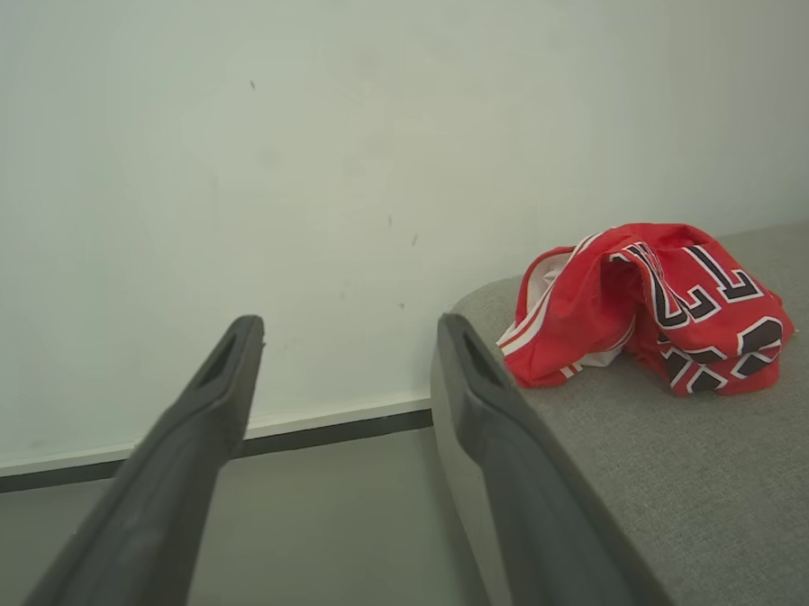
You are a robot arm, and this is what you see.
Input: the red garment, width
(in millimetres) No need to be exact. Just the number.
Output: 104
